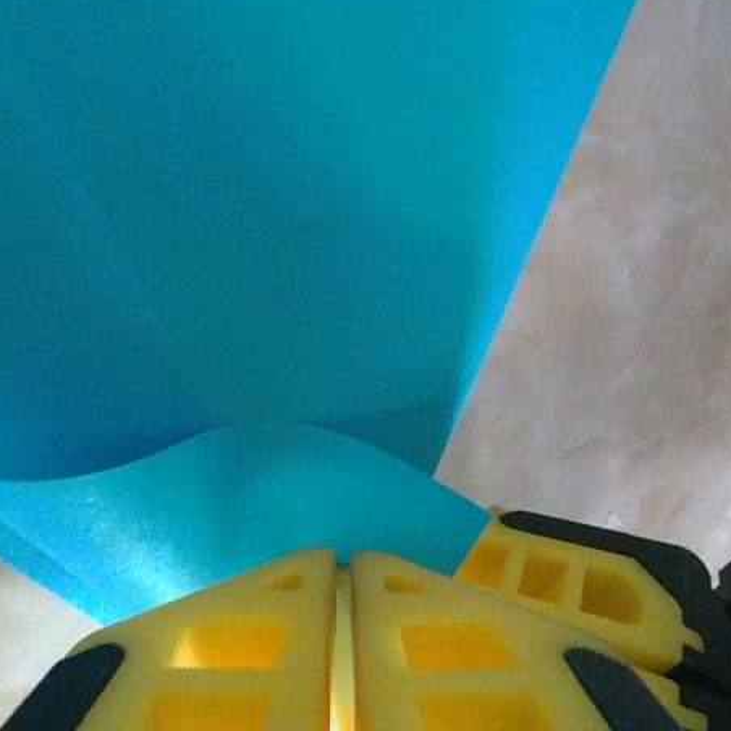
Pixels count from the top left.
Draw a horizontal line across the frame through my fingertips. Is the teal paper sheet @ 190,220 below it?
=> No.
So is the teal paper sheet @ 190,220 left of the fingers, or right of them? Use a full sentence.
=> Measured against the claw, the teal paper sheet @ 190,220 lies left.
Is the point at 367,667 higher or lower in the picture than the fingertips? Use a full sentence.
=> In the picture, the point at 367,667 appears lower than the fingertips.
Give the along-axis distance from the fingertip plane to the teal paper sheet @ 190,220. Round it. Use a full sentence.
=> Along the tool axis, the teal paper sheet @ 190,220 sits beyond the tool tip by 1 centimeter.
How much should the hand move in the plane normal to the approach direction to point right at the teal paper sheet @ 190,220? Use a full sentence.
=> The sideways and vertical offset from the gripper's axis to the teal paper sheet @ 190,220 is 2.0 cm to the left and 5.1 cm up.
